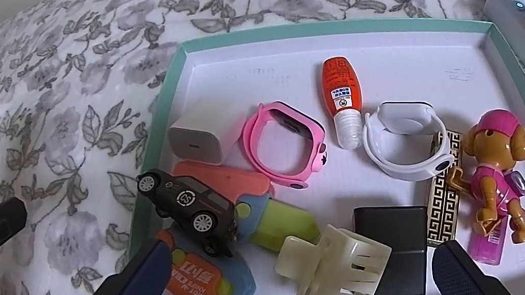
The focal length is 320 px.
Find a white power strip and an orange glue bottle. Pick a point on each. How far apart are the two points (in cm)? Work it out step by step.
White power strip: at (505, 9), depth ≈ 25.1 cm
Orange glue bottle: at (340, 85), depth ≈ 22.2 cm
Difference in the image plane ≈ 20.8 cm
Depth difference = 25.1 - 22.2 = 2.9 cm
Straight-line distance = √(difference in the image plane² + depth difference²) = √(20.8² + 2.9²) = 21.0 cm
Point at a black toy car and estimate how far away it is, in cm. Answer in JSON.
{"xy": [206, 217], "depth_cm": 15.3}
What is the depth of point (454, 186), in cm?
17.5
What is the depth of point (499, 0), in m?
0.257
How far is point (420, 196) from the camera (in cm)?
19.5
